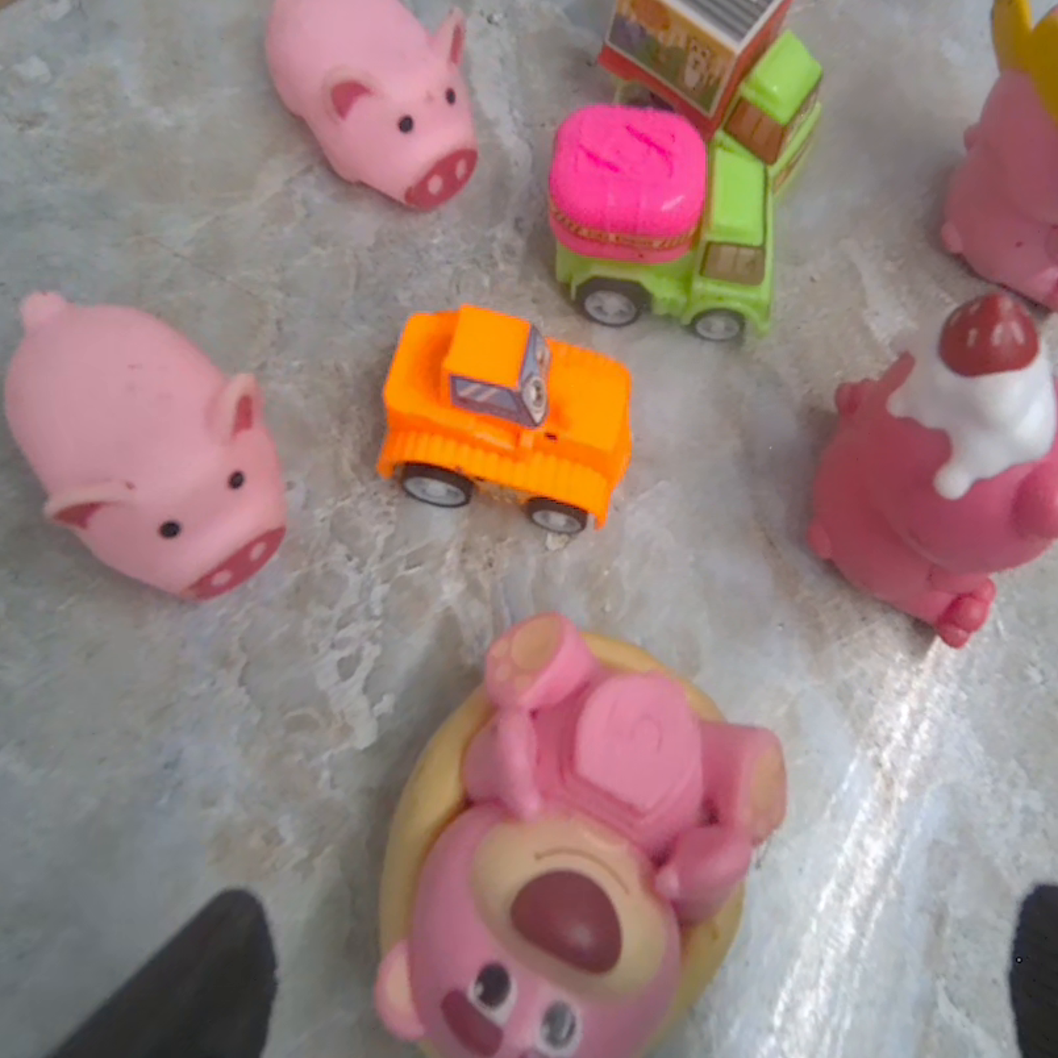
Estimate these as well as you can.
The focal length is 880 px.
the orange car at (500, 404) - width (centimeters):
2.9
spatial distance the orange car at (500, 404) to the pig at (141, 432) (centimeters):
5.3
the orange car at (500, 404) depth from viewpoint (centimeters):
14.4
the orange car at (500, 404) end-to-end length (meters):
0.042
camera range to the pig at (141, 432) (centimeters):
13.2
